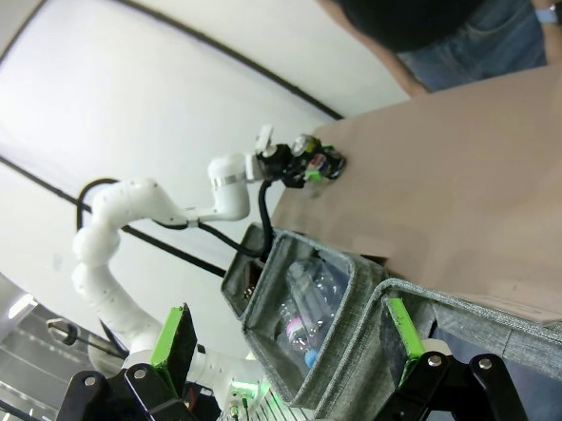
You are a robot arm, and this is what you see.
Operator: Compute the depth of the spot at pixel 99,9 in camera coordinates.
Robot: about 1.4 m
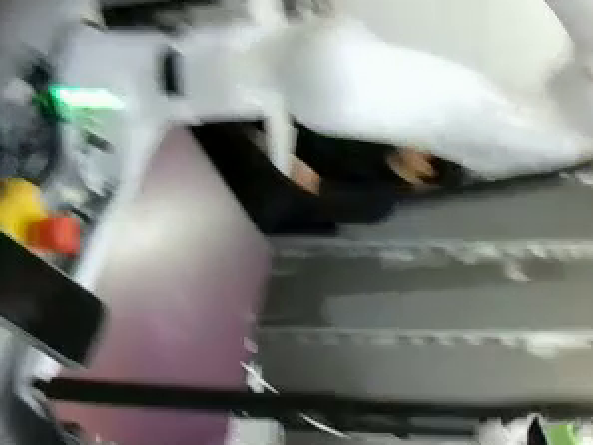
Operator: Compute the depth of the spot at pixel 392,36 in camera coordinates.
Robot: about 3.7 m
